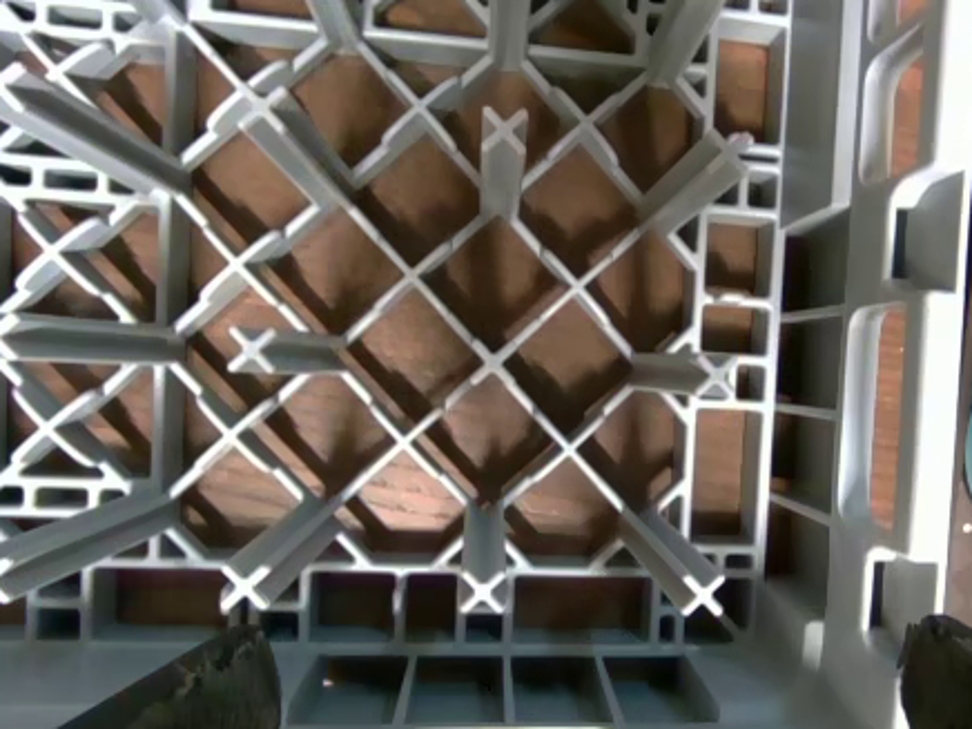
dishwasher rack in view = Yes.
